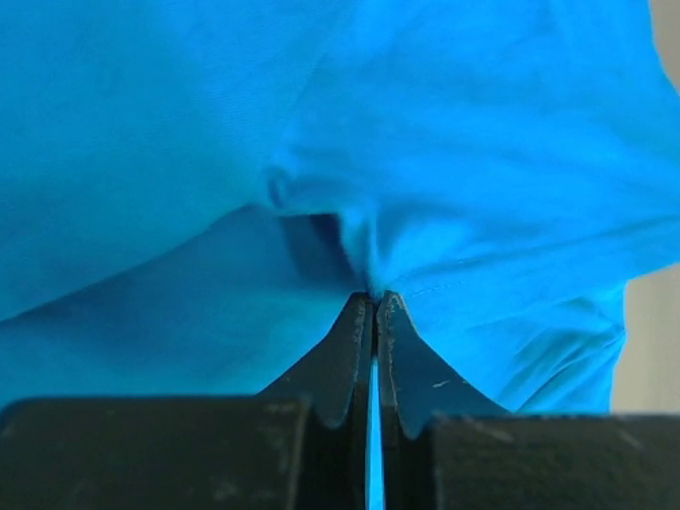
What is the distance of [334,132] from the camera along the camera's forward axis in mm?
143

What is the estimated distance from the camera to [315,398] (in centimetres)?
7.9

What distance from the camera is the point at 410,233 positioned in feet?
0.520

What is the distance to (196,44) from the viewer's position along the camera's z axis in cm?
11.5

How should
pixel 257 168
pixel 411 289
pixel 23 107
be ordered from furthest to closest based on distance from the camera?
1. pixel 411 289
2. pixel 257 168
3. pixel 23 107

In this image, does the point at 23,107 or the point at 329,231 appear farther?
the point at 329,231

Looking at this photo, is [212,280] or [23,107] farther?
[212,280]

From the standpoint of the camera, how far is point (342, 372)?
9.1cm

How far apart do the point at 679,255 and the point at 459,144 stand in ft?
0.367

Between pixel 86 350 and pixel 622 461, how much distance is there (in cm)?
11.3

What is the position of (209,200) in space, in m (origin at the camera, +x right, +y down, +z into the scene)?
(-0.030, -0.013, 0.125)

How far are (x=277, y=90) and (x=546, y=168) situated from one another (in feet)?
0.373

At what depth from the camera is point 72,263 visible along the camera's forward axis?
0.357ft

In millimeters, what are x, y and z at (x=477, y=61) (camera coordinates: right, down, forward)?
(46, -64, 172)

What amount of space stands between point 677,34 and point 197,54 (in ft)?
0.954

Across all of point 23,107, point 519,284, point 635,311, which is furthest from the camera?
point 635,311

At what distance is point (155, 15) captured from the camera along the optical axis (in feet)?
0.359

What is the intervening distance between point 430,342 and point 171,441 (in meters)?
0.164

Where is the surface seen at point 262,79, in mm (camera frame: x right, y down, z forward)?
(-18, -42, 126)

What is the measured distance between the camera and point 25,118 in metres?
0.100

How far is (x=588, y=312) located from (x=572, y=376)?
0.034 m

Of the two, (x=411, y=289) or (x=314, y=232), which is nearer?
(x=314, y=232)

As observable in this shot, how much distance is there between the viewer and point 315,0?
0.431ft
